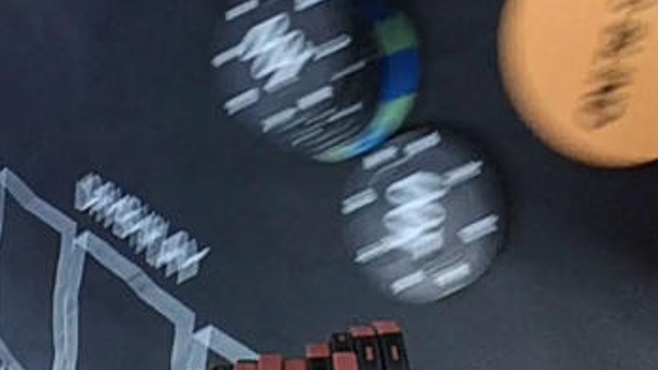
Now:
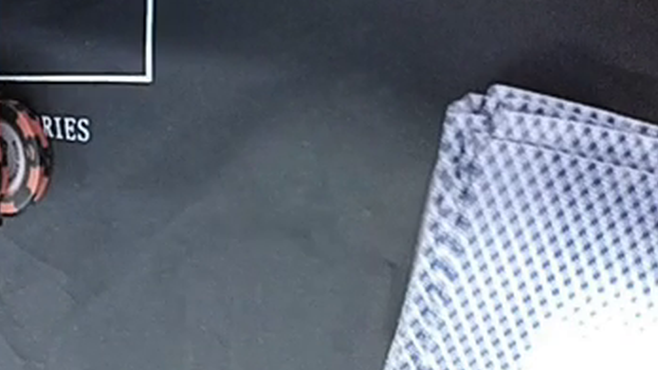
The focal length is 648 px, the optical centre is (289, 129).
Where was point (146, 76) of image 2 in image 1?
out of view
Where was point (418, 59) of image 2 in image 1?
out of view
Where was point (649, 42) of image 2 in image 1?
out of view
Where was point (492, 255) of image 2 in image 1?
out of view
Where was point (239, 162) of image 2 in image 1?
out of view
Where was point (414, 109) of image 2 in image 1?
out of view
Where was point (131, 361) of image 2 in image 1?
out of view
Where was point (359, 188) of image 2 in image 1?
out of view
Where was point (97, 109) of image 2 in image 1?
out of view
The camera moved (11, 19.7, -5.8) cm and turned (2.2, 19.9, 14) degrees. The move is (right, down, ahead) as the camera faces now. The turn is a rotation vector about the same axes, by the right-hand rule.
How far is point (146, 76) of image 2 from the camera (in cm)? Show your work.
In image 1: out of view, so can't triangulate
Estimated depth: about 19.3 cm
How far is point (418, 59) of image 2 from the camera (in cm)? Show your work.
In image 1: out of view, so can't triangulate
Estimated depth: about 16.6 cm
